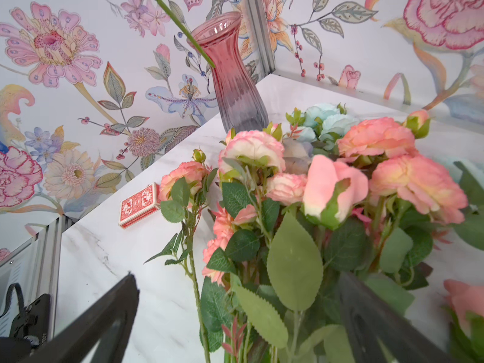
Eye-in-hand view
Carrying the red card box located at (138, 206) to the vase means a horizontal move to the right in the frame.
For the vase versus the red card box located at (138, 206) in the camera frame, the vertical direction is up.
